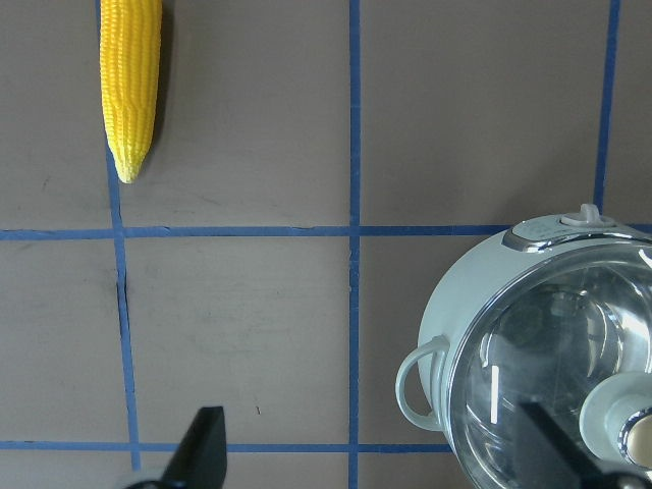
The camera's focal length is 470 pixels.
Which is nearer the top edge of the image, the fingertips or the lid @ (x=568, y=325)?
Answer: the lid @ (x=568, y=325)
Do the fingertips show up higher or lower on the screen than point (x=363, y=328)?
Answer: lower
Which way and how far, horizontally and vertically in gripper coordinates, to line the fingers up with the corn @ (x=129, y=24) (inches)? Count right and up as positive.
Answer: [-7.3, 8.7]
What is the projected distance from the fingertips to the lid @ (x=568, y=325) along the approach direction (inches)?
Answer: 11.0
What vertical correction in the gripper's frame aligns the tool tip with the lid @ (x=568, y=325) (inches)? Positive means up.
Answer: -1.9
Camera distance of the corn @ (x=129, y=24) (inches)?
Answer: 16.0
